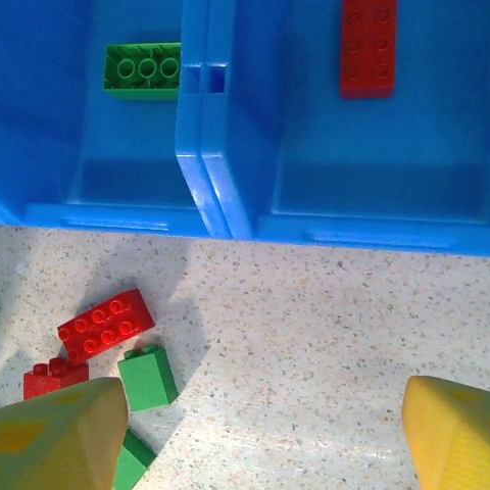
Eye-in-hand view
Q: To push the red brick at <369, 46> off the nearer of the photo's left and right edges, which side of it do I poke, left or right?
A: left
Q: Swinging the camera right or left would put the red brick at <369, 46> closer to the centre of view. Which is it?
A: right
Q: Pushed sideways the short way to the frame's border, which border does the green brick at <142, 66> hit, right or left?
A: left
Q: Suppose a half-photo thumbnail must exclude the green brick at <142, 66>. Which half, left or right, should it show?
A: right
